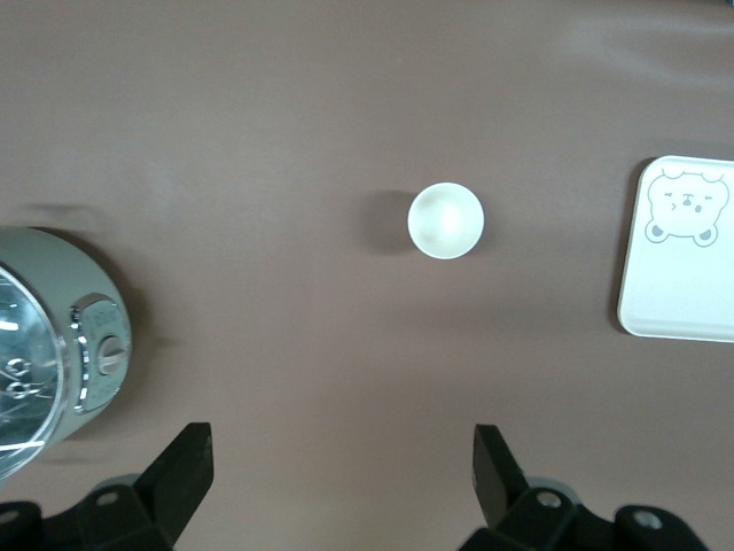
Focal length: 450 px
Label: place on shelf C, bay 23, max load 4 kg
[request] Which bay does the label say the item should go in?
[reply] The label says it should go in bay 23.
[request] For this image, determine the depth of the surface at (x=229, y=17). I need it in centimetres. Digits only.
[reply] 49.3
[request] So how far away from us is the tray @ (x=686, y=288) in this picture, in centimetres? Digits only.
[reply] 55.2
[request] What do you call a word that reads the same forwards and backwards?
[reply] A word that reads the same in both directions is called a palindrome.
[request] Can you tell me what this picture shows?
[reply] A small round white object sits on a plain greyish-brown surface between a pale green appliance with a clear cover and a flat white item with a bear drawing, with two black gripper fingers at the bottom edge.
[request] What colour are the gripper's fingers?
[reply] The gripper's fingers are black.
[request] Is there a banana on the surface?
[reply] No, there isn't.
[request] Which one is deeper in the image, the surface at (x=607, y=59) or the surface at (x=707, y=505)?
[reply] surface at (x=707, y=505)
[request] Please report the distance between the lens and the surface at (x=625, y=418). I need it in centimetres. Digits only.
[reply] 57.8
